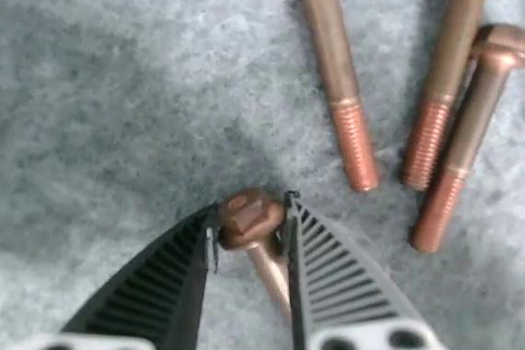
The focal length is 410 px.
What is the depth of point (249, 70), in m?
0.124
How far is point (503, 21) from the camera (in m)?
0.145
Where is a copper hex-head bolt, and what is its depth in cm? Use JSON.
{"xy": [501, 49], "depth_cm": 12.7}
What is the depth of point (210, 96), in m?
0.122
